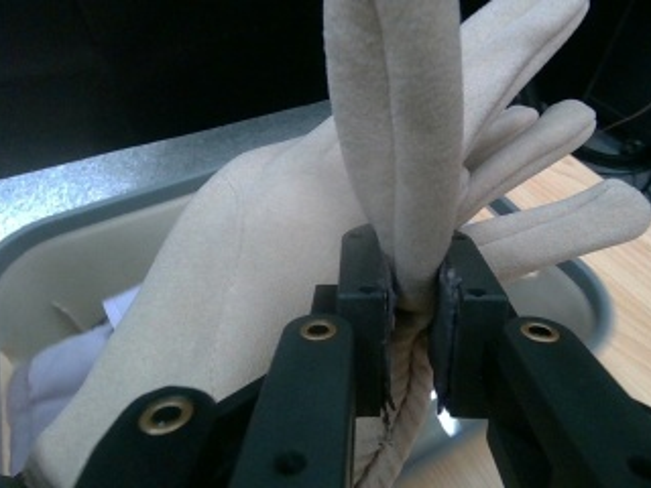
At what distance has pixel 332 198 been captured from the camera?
10.1cm

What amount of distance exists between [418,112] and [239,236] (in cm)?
5.0

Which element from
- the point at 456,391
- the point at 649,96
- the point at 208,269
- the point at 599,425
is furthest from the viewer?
the point at 649,96

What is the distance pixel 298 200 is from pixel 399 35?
0.156 feet

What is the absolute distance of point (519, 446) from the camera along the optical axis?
0.06m

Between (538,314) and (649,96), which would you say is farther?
(649,96)

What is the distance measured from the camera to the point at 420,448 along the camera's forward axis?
0.791 ft

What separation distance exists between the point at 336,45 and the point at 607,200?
73mm

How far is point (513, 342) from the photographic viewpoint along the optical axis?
6.4 cm

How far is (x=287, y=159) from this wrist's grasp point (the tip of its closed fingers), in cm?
3.9

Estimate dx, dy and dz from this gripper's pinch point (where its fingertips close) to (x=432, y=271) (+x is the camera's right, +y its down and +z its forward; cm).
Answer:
(0.4, -0.1, -2.5)

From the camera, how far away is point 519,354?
0.201 feet

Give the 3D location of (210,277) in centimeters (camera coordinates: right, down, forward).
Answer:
(-2.5, 0.7, 9.8)

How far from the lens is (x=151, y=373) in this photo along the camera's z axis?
9.3 centimetres

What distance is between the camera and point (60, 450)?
9.5cm

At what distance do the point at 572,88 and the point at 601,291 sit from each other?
139.7 cm

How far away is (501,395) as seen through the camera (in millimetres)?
69

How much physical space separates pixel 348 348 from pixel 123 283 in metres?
0.25

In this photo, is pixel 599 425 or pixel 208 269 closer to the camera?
pixel 599 425

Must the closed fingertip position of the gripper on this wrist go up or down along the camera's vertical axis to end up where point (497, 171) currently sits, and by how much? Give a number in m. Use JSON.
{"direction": "up", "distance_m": 0.025}

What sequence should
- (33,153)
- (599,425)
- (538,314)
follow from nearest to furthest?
(599,425) < (538,314) < (33,153)

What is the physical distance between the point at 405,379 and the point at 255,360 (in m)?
0.03

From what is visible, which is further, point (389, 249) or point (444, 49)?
point (389, 249)

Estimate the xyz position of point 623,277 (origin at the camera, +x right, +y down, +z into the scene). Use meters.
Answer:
(0.224, 0.025, 0.314)

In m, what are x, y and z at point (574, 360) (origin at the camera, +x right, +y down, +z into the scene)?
(0.035, 0.016, 0.059)

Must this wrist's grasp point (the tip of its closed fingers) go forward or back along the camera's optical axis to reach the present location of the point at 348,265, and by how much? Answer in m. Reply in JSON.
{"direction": "back", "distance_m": 0.027}

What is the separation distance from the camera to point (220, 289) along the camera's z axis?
0.319 feet
